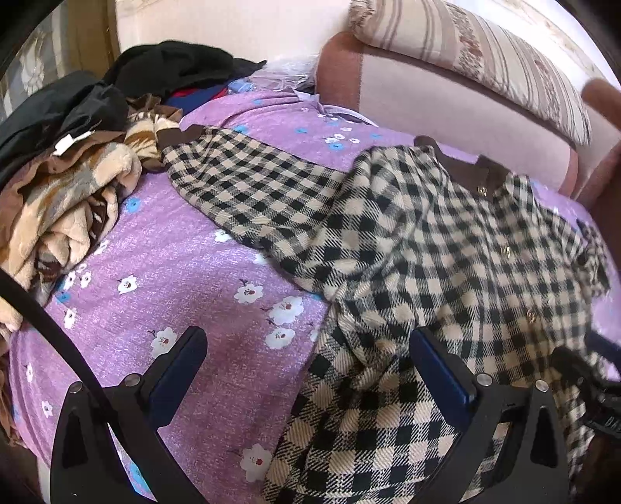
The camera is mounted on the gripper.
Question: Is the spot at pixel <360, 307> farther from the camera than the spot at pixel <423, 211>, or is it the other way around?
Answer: The spot at pixel <423, 211>.

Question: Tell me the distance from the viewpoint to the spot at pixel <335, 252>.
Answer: 0.179 m.

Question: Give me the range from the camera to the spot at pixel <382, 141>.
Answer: 0.371 m.

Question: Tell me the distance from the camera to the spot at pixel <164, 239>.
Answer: 0.214 m.

